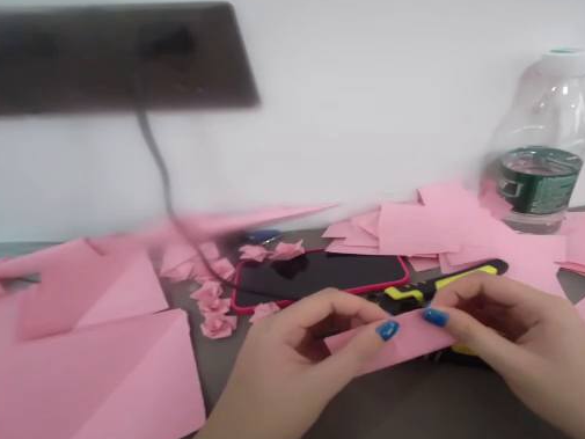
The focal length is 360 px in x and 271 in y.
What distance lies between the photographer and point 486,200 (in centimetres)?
30.9

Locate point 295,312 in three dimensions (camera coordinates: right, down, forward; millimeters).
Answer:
(3, 69, 214)

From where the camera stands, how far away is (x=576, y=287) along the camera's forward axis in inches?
10.36

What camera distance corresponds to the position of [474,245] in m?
0.301

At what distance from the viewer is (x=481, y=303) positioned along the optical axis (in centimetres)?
22.4

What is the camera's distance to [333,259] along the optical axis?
0.356m

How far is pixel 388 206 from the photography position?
34.9 cm

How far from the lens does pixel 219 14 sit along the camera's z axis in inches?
8.63

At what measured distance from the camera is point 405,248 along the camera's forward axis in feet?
1.072

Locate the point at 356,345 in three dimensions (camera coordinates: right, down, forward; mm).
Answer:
(35, 91, 200)

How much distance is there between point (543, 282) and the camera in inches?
10.78

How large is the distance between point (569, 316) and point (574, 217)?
0.231m

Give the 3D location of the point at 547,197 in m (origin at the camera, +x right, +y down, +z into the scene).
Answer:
(0.205, -0.023, 0.256)

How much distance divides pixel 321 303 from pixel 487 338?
0.094 meters
